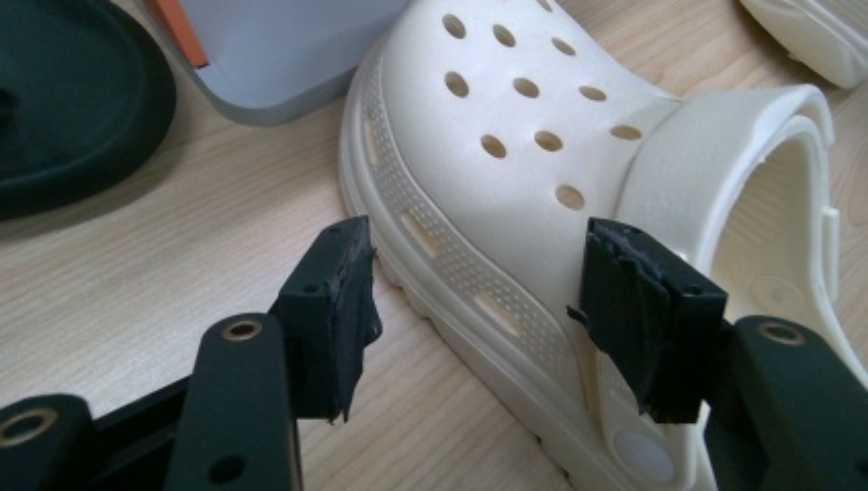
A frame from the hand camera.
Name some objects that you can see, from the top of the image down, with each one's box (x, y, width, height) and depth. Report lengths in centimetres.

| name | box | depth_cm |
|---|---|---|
| white clog shoe | [340, 0, 526, 489] | 13.3 |
| dark green round object | [0, 0, 176, 219] | 16.0 |

